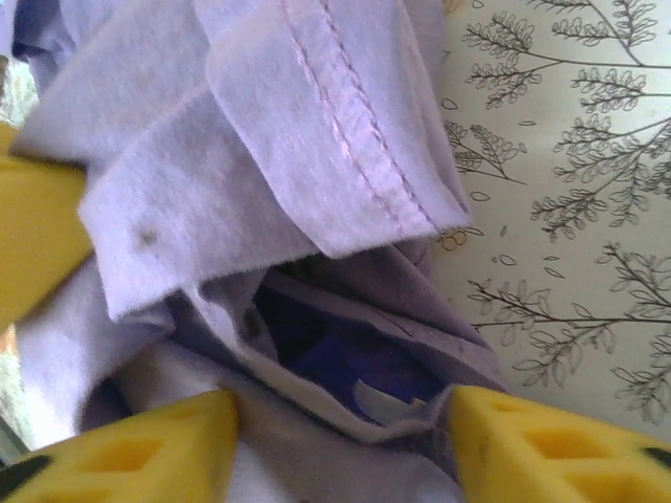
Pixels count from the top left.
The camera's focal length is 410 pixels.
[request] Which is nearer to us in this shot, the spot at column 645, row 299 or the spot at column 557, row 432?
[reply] the spot at column 557, row 432
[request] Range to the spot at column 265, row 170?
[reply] 7 cm
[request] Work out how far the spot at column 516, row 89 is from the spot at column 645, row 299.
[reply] 8 cm
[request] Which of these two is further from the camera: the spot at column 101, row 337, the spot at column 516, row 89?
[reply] the spot at column 516, row 89
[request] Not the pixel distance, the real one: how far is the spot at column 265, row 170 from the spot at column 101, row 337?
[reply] 5 cm
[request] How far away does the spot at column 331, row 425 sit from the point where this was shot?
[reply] 10 cm
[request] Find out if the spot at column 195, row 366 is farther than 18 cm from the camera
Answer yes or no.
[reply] no
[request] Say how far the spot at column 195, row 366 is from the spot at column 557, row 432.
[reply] 7 cm
